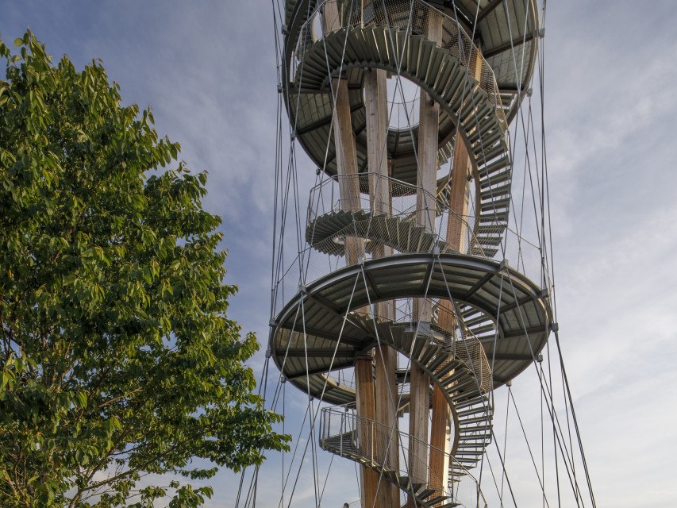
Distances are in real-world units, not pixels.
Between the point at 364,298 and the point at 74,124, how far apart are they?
8.28 metres

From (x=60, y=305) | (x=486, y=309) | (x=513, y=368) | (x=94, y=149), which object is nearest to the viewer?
(x=60, y=305)

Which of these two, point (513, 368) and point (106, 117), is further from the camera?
point (513, 368)

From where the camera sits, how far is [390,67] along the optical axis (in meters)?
16.5

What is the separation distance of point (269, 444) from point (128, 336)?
354 cm

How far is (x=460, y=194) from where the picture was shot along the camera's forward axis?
1785 cm

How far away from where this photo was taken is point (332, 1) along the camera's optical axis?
59.5 ft

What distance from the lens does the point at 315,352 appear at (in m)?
18.8

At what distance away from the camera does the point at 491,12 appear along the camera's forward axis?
1899 cm

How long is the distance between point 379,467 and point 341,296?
4008 millimetres

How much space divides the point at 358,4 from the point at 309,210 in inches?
252

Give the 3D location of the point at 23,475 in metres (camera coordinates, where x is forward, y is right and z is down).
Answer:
(7.86, -3.73, 2.62)

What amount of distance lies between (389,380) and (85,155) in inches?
407

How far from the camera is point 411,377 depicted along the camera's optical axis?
17.0 m

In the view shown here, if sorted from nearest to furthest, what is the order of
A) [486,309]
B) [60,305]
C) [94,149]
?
[60,305] < [94,149] < [486,309]

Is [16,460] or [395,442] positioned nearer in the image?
[16,460]

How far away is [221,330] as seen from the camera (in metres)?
10.4

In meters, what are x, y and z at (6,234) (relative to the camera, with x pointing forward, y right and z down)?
(7.87, -3.93, -0.23)

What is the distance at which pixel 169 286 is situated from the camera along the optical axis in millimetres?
8153

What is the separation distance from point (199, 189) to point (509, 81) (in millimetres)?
13919

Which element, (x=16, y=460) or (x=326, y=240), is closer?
(x=16, y=460)

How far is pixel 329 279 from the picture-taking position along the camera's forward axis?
47.0ft

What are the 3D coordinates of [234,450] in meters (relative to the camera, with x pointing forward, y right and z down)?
(10.50, -1.64, 3.10)
